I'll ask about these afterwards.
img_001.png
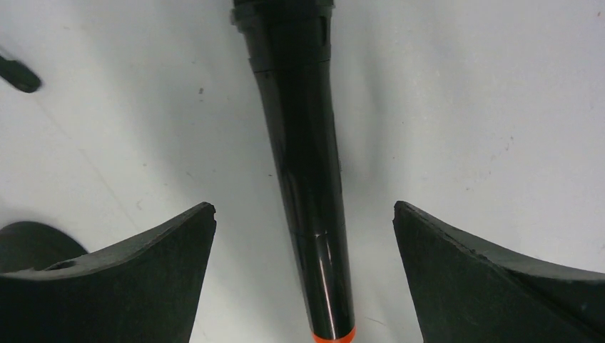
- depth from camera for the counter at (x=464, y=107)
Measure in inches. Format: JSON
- {"result_in": 6.8}
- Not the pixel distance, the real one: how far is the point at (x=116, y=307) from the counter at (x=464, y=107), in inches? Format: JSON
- {"result_in": 7.2}
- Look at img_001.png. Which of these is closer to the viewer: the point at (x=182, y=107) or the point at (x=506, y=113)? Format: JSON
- {"result": "point at (x=506, y=113)"}
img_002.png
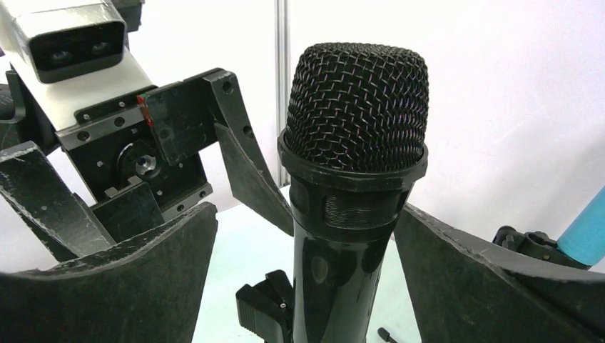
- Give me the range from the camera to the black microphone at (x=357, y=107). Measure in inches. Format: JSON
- {"result_in": 3.1}
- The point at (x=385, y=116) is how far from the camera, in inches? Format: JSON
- {"result_in": 3.2}
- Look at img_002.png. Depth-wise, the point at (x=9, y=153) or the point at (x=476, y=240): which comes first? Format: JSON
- {"result": "point at (x=476, y=240)"}
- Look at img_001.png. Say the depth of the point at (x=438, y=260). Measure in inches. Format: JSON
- {"result_in": 4.0}
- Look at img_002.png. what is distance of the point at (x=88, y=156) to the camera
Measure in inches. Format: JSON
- {"result_in": 7.0}
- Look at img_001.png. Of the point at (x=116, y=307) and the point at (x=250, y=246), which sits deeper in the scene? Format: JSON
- {"result": "point at (x=250, y=246)"}
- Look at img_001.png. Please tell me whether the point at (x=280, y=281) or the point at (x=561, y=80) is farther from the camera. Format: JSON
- {"result": "point at (x=280, y=281)"}
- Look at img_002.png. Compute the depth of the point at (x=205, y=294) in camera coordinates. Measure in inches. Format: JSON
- {"result_in": 22.8}
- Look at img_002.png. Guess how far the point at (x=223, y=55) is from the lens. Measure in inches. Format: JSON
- {"result_in": 29.7}
